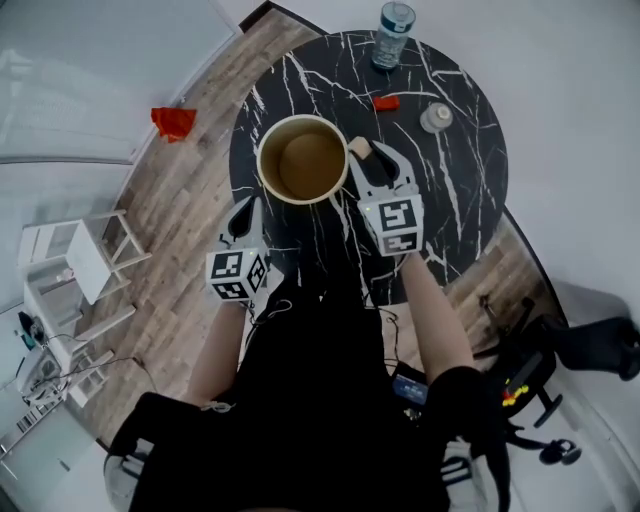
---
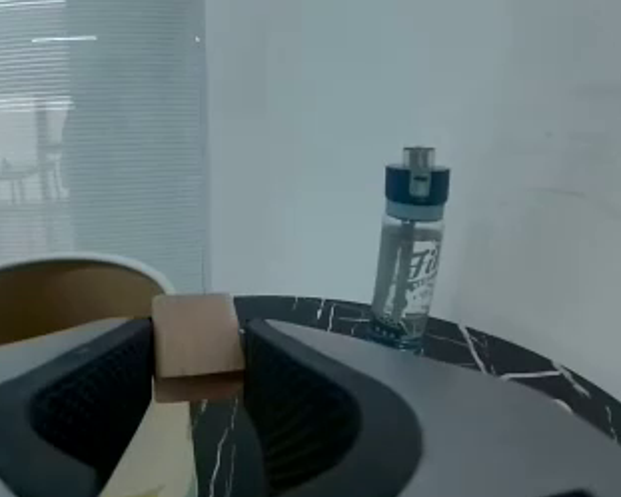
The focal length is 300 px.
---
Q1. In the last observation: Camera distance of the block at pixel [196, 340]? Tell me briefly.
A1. Somewhere near 11.1 centimetres.

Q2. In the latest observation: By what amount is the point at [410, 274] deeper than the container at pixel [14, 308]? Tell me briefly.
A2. Something like 18.3 centimetres.

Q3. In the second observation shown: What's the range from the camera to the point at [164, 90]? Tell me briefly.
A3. That's 96.3 centimetres.

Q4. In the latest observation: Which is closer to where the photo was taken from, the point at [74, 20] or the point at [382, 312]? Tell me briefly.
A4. The point at [382, 312].

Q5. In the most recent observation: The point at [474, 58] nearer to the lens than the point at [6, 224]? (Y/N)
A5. Y

